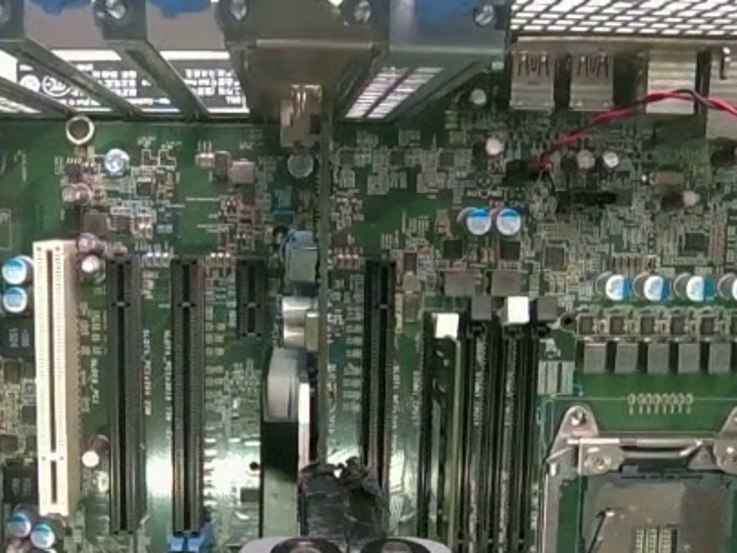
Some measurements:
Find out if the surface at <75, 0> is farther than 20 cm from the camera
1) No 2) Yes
1) No
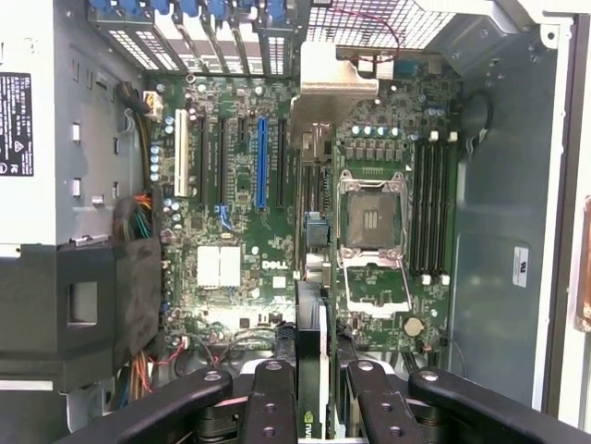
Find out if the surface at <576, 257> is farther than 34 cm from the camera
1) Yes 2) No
2) No
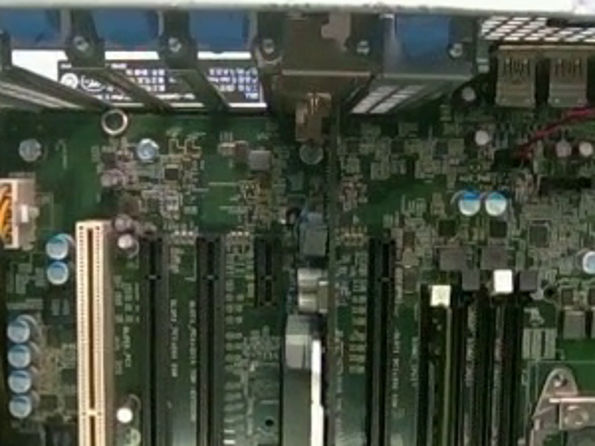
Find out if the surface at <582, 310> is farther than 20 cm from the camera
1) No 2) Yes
2) Yes
